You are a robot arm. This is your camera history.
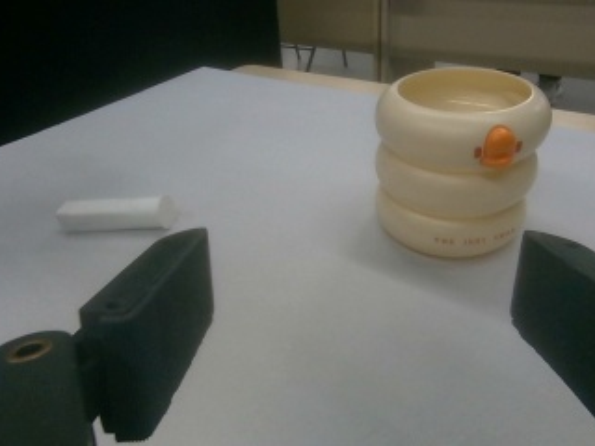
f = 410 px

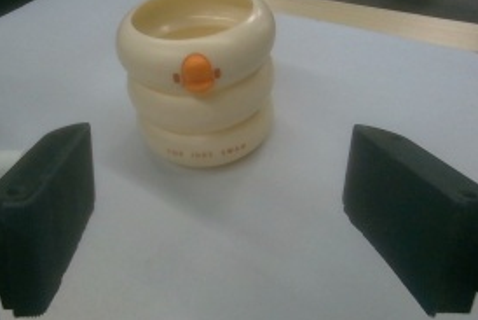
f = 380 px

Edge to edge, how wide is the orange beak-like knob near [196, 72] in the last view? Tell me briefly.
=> Approximately 2.1 cm.
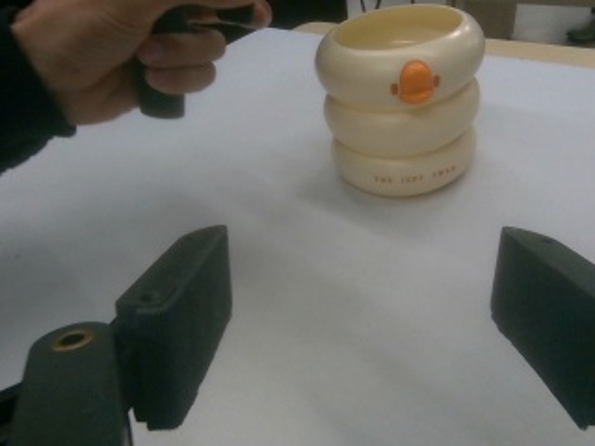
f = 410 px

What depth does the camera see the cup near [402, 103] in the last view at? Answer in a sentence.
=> It's about 22.7 cm away.
